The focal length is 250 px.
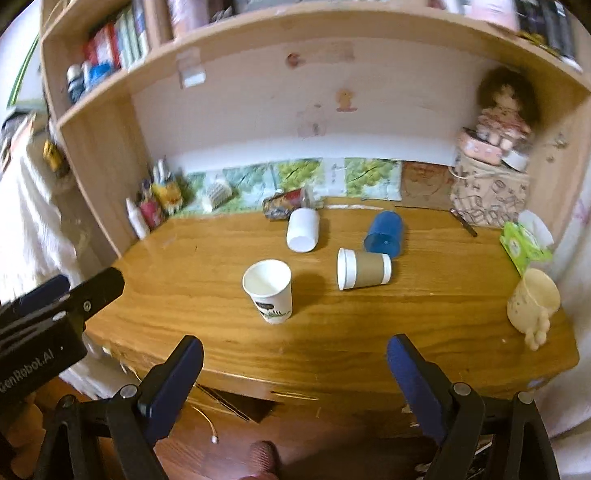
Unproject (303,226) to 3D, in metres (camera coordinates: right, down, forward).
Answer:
(0.017, -0.027, 0.512)

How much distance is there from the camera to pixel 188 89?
589mm

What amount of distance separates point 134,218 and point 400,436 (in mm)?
1240

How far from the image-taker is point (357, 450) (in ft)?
2.270

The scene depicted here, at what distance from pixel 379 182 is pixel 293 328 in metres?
0.491

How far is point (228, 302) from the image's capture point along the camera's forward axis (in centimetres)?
44.7

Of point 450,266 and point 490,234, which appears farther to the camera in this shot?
point 490,234

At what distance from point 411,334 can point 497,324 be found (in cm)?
17.6

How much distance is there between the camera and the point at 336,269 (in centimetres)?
47.8

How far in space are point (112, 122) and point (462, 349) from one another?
1008 millimetres

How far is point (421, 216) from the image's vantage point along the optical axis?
1.919ft

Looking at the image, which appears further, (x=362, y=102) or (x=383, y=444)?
(x=383, y=444)

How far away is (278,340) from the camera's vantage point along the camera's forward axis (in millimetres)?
372

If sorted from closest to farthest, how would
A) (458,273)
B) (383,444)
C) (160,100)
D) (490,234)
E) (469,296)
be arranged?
(469,296), (458,273), (490,234), (160,100), (383,444)

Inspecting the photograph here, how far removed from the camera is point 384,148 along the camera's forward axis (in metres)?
0.617

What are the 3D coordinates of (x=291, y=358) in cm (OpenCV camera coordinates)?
(-0.7, 17.6, 34.4)

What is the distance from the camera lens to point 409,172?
640 mm

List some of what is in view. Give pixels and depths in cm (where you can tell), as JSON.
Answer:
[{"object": "blue cup", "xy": [385, 234], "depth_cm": 45.1}, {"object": "white cup", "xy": [303, 229], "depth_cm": 50.8}, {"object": "cream mug", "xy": [533, 300]}, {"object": "green tissue pack", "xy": [526, 243]}, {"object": "brown-sleeved cup", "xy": [364, 269], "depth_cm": 39.6}]
